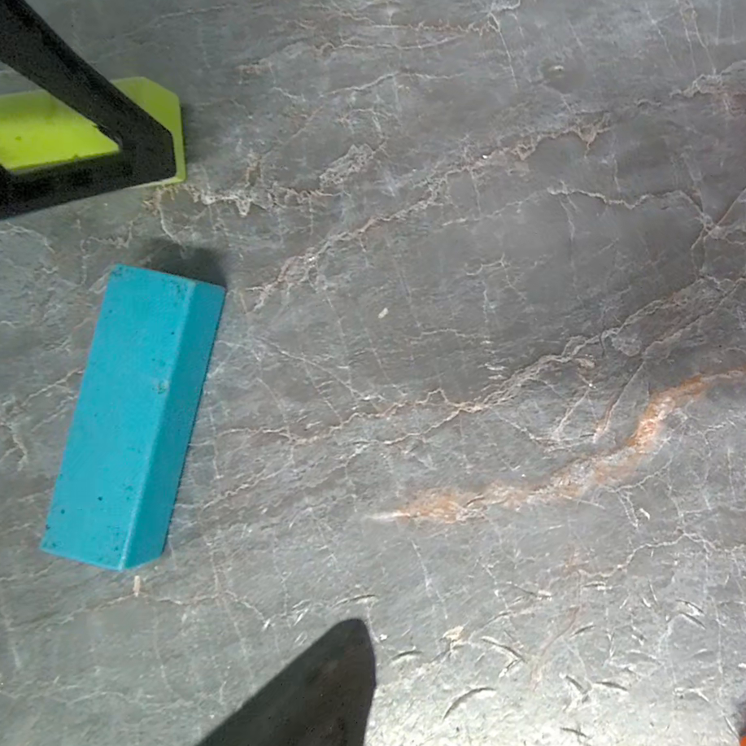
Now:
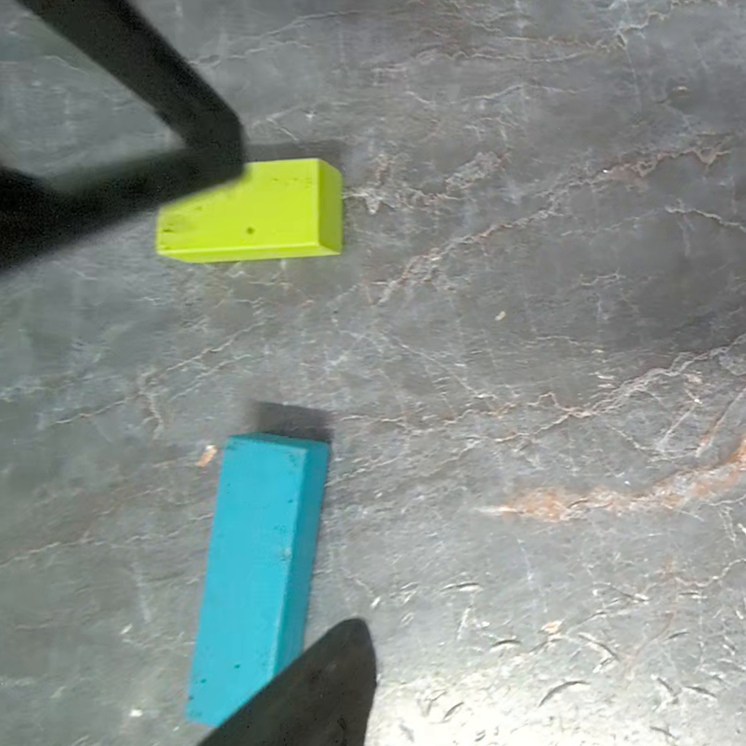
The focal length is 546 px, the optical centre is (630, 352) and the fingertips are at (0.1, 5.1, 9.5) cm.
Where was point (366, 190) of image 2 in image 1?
[235, 192]
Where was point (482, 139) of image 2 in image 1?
[354, 132]
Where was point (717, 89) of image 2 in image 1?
[594, 67]
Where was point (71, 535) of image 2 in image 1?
out of view
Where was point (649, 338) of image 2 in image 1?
[538, 325]
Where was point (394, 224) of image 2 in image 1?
[266, 225]
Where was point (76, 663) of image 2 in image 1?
out of view
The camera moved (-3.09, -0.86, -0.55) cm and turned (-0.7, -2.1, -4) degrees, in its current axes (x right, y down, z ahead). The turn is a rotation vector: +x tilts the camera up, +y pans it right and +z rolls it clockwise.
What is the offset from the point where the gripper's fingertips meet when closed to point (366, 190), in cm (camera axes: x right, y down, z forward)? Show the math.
Match in image 1: (235, 192)
Lens distortion: small
With the camera's turn undone = (235, 192) rotated by (0.7, 2.1, 4) degrees = (275, 163)
Disparity in x = 275 - 366 = -91 px
Pixels from centre = 275 - 630 = -355 px
Depth = (focal length * move right - pixels from centre * move ahead) / disparity = (546 * (-3.09) - (-355) * (-0.55)) / (-91) = (-1687.14 - 195.25) / (-91) = -1882.39 / (-91) = 20.7 cm
Right of the camera ~ -10.0 cm
Down from the camera ~ -5.7 cm
Offset = (right, down, depth) - fingertips = (-10.0, -5.7, 20.7) - (0.1, 5.1, 9.5) = (-10.1, -10.8, 11.2) cm
Is that point where the fingertips would close? no
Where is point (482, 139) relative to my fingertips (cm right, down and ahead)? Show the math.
Match in image 1: (354, 132)
Lens distortion: small
With the camera's turn undone = (354, 132) rotated by (0.7, 2.1, 4) degrees = (393, 110)
Disparity in x = 393 - 482 = -89 px
Pixels from centre = 393 - 630 = -237 px
Depth = (focal length * move right - pixels from centre * move ahead) / disparity = (546 * (-3.09) - (-237) * (-0.55)) / (-89) = (-1687.14 - 130.35) / (-89) = -1817.49 / (-89) = 20.4 cm
Right of the camera ~ -5.5 cm
Down from the camera ~ -7.4 cm
Offset = (right, down, depth) - fingertips = (-5.5, -7.4, 20.4) - (0.1, 5.1, 9.5) = (-5.6, -12.5, 10.9) cm
Is that point where the fingertips would close? no
